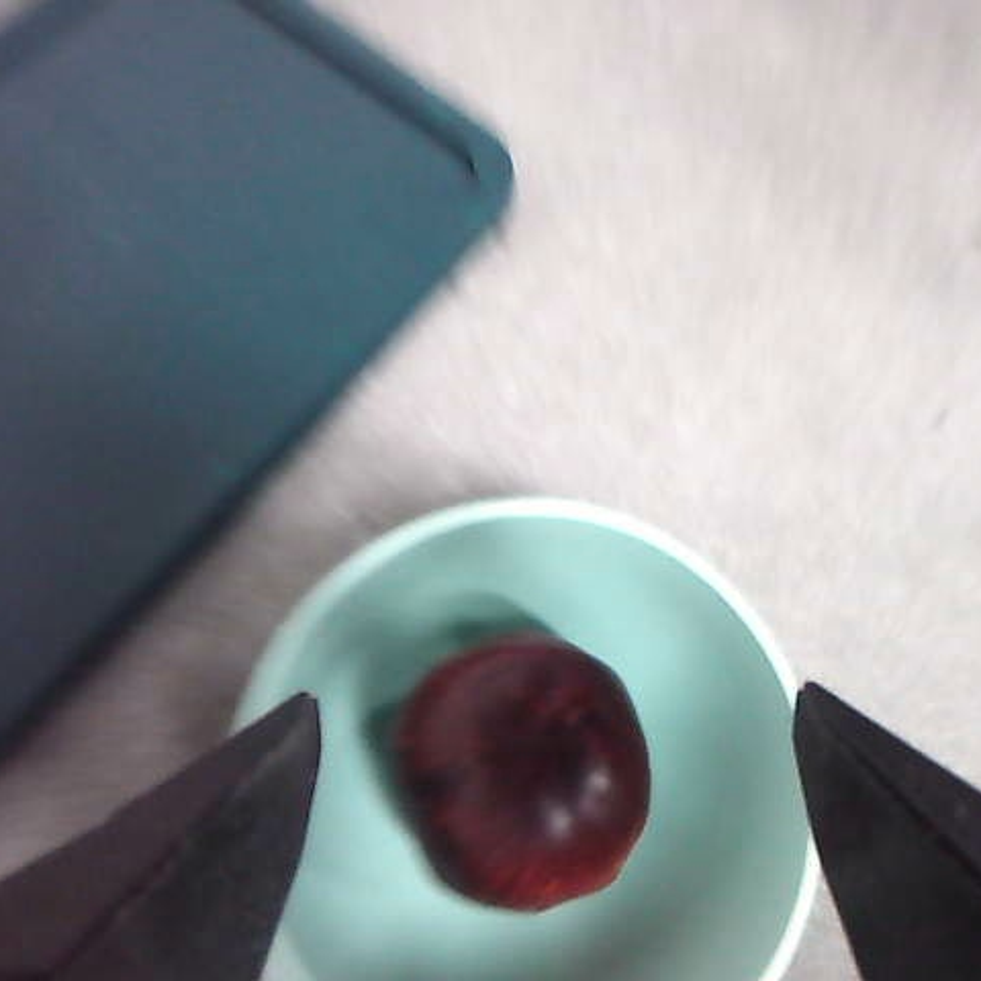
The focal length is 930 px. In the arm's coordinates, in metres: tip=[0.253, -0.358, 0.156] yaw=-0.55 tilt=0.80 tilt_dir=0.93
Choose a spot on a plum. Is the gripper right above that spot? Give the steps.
Plum: pixel (522, 773)
Where the gripper would land: (538, 787)
Gap right in the picture ≈ -0.004 m
Gap up in the picture ≈ 0.002 m
Picture right, in the arm's axes = (cos(yaw), sin(yaw)) = (cos(-0.55), sin(-0.55)) = (0.853, -0.523)
Picture up, in the arm's axes = (-sin(yaw), cos(yaw)) = (0.523, 0.853)
Move = gap right · picture right + gap up · picture up = -0.004 · (0.853, -0.523) + 0.002 · (0.523, 0.853) = (-0.002, 0.004) m
Goal = tip + move = (0.253, -0.358) + (-0.002, 0.004) = (0.251, -0.354) m
Length of the move = √((-0.002)² + 0.004²) = 0.004 m
Lined up (within 0.02 m)? 0.004 < 0.02, so yes
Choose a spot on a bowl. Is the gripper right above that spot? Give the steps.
Bowl: pixel (720, 677)
Where the gripper would land: (538, 787)
Gap right in the picture ≈ 0.045 m
Gap up in the picture ≈ 0.029 m
Picture right, in the arm's axes = (cos(yaw), sin(yaw)) = (cos(-0.55), sin(-0.55)) = (0.853, -0.523)
Picture up, in the arm's axes = (-sin(yaw), cos(yaw)) = (0.523, 0.853)
Move = gap right · picture right + gap up · picture up = 0.045 · (0.853, -0.523) + 0.029 · (0.523, 0.853) = (0.054, 0.001) m
Goal = tip + move = (0.253, -0.358) + (0.054, 0.001) = (0.307, -0.357) m
Length of the move = √(0.054² + 0.001²) = 0.054 m
Lined up (within 0.02 m)? 0.054 ≥ 0.02, so no
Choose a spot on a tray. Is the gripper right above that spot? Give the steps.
Tray: pixel (115, 330)
Where the gripper would land: (538, 787)
Gap right in the picture ≈ -0.120 m
Gap up in the picture ≈ 0.132 m
Picture right, in the arm's axes = (cos(yaw), sin(yaw)) = (cos(-0.55), sin(-0.55)) = (0.853, -0.523)
Picture up, in the arm's axes = (-sin(yaw), cos(yaw)) = (0.523, 0.853)
Move = gap right · picture right + gap up · picture up = -0.120 · (0.853, -0.523) + 0.132 · (0.523, 0.853) = (-0.033, 0.175) m
Goal = tip + move = (0.253, -0.358) + (-0.033, 0.175) = (0.220, -0.183) m
Length of the move = √((-0.033)² + 0.175²) = 0.178 m
Lined up (within 0.02 m)? 0.178 ≥ 0.02, so no
